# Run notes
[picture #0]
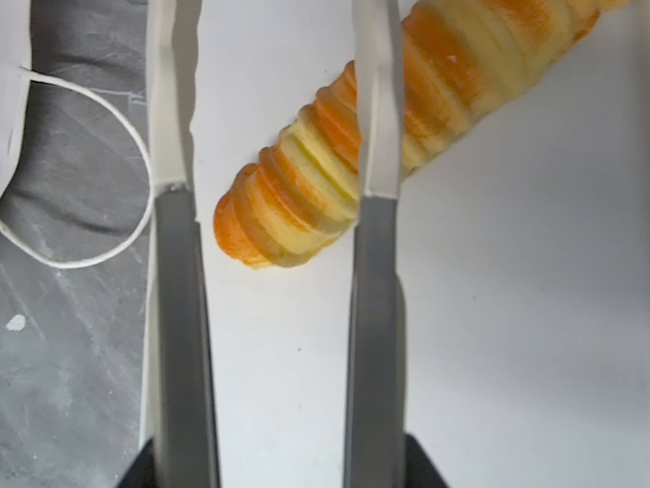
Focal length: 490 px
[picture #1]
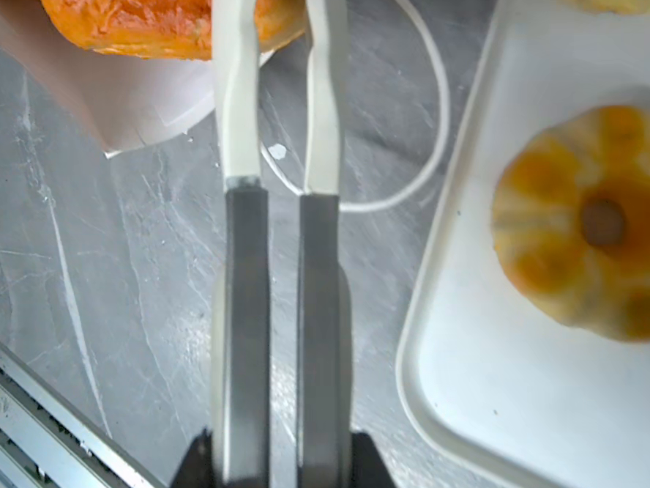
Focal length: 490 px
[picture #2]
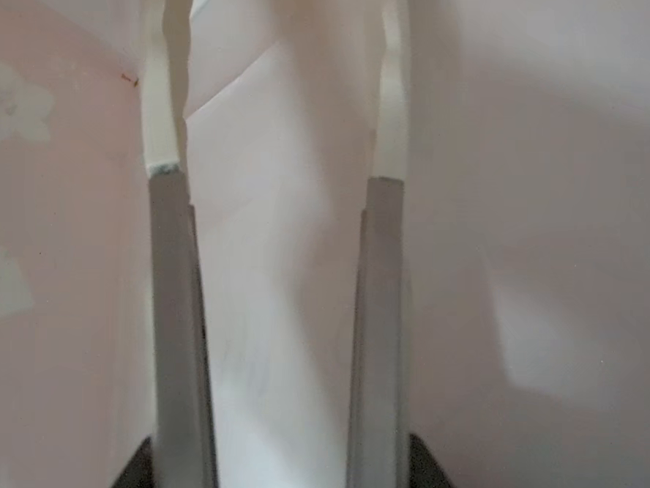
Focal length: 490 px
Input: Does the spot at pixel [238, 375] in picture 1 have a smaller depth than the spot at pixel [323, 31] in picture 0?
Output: Yes.
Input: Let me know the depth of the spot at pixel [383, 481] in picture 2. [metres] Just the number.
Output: 0.089
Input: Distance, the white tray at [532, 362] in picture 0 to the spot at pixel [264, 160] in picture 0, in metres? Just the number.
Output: 0.133
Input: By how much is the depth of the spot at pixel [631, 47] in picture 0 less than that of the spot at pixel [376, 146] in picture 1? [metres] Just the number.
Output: 0.061
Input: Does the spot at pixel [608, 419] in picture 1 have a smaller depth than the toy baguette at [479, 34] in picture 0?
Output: No.
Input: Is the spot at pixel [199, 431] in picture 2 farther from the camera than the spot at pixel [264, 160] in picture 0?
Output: No.
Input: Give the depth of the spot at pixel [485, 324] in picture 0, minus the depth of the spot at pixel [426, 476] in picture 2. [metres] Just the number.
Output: 0.128
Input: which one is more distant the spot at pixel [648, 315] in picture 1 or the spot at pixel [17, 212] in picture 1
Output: spot at pixel [17, 212] in picture 1
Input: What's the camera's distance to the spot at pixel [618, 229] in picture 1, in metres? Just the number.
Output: 0.201
